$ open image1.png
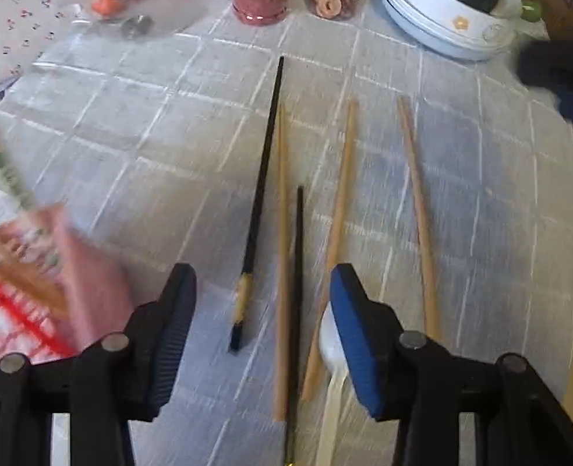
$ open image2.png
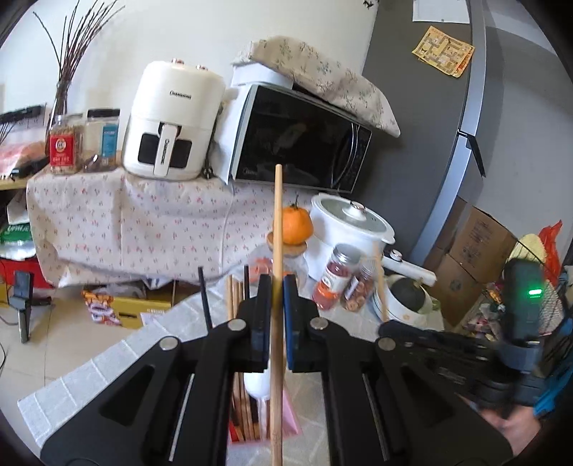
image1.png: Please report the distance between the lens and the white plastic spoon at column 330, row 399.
I'd say 218 millimeters.

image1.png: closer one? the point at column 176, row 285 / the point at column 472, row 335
That's the point at column 176, row 285.

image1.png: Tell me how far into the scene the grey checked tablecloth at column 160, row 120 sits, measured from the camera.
The depth is 269 millimeters.

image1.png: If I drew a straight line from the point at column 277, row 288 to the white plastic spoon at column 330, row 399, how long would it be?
84 millimeters

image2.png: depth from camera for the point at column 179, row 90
Close to 393 millimeters.

